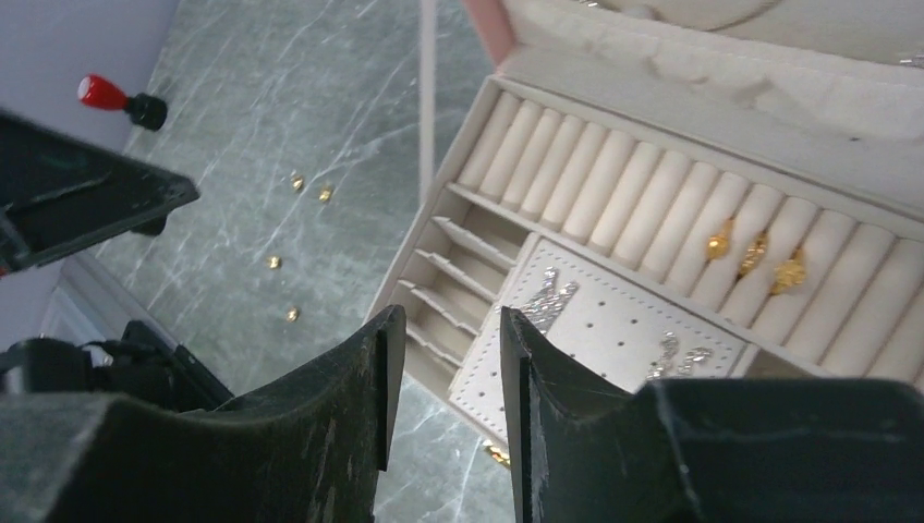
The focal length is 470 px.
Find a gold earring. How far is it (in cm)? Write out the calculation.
Position in the image: (790, 269)
Edges: (770, 291), (804, 262)
Span in pixels = √((804 − 770)² + (291 − 262)²) = 45 px
Real span ≈ 1.7 cm
Depth = focal length × real span / span in pixels = 470 × 1.7 / 45 = 17.8 cm
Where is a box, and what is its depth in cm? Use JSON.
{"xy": [663, 138], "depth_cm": 21.5}
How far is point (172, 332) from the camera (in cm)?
49.6
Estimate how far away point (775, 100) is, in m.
0.169
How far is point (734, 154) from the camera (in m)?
0.200
